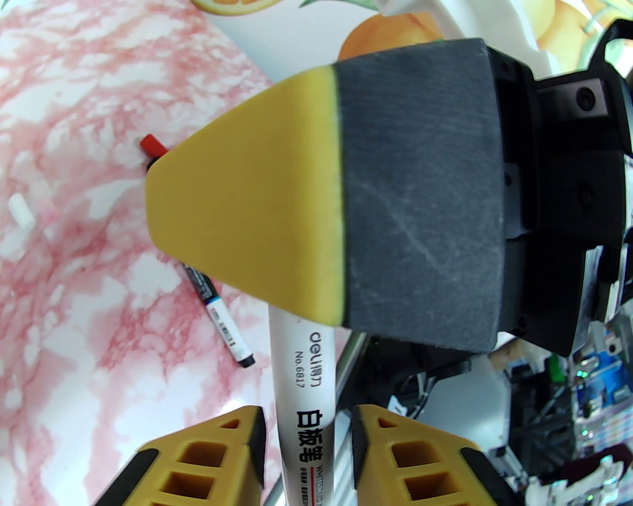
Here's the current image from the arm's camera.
Would a depth camera at this viewpoint give the pen at (155, 150) a greater depth reading than the white cap at (27, 220)? Answer in JSON.
Answer: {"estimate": "yes"}
Does `assert z(the white cap at (27, 220)) <= z(the pen at (155, 150))` pass, with z the distance along the camera's optical axis? Answer in JSON.
Answer: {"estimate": "yes"}
Should the camera pan right to bring the pen at (155, 150) to the centre of the shot? Answer in JSON.
Answer: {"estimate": "no"}
Is more or less of the white cap at (27, 220) found on the photo's right half than on its left half? Answer in JSON.
Answer: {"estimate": "less"}
Suppose a detector swapped the horizontal pixel positions of the pen at (155, 150) and the white cap at (27, 220), with x growing rightward. Would the x-value it gives the pen at (155, 150) be too small or too large? Answer in JSON.
Answer: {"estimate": "too small"}
